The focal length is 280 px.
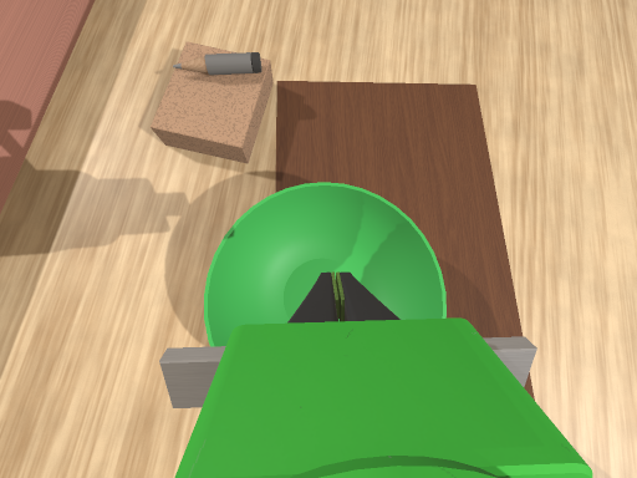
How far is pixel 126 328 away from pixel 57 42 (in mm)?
548

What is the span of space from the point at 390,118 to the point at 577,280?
277mm

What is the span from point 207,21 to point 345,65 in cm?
18.9

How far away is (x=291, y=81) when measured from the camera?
0.35m

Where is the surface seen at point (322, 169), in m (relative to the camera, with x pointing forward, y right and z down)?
(0.321, 0.005, -0.079)

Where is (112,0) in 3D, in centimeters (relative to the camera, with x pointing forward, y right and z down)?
(36.3, -26.8, -31.0)

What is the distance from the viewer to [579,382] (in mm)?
280

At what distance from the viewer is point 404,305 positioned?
0.26m

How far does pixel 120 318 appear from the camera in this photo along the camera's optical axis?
27.3cm

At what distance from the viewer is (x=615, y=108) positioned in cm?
36.2

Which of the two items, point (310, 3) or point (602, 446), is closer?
point (602, 446)

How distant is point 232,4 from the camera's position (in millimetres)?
371

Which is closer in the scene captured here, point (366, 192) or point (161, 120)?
point (366, 192)

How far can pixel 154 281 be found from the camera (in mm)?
282

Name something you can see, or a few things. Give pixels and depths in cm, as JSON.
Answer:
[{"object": "bowl", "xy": [315, 243], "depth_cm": 29.1}, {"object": "box", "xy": [213, 108], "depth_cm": 29.4}, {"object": "marker", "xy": [224, 64], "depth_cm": 28.8}]

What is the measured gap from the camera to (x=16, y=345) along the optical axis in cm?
26.2

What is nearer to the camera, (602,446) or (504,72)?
(602,446)

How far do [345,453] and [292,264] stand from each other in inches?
9.67
